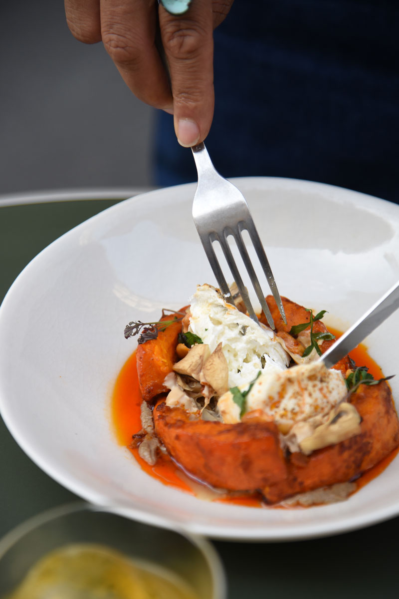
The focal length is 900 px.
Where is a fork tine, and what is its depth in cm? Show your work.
Position in the image: (254, 277)
Opposite edges: (237, 228), (273, 329)
Size in pixels = sqrt((273 - 237)**2 + (329 - 228)**2) = 107 px
Physical size ~ 5.2 cm
Depth = focal length * physical size / size in pixels = 900 * 5.2 / 107 = 43.7 cm
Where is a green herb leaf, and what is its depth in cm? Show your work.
Position in the image: (362, 378)
Opposite edges: (345, 381), (393, 374)
Size in pixels = sqrt((393 - 345)**2 + (381 - 374)**2) = 49 px
Physical size ~ 2.1 cm
Depth = focal length * physical size / size in pixels = 900 * 2.1 / 49 = 38.6 cm
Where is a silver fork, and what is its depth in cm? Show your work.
Position in the image: (224, 223)
Opposite edges: (193, 146), (272, 327)
Size in pixels = sqrt((272 - 193)**2 + (327 - 146)**2) = 197 px
Physical size ~ 9.8 cm
Depth = focal length * physical size / size in pixels = 900 * 9.8 / 197 = 44.8 cm
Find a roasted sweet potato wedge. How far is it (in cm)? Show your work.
Position in the image: (222, 449)
Opposite edges: (155, 427), (286, 470)
Size in pixels = sqrt((286 - 155)**2 + (470 - 427)**2) = 138 px
Physical size ~ 5.4 cm
Depth = focal length * physical size / size in pixels = 900 * 5.4 / 138 = 35.2 cm
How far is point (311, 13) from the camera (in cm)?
57.0
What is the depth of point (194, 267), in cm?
50.9
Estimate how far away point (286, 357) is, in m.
0.419
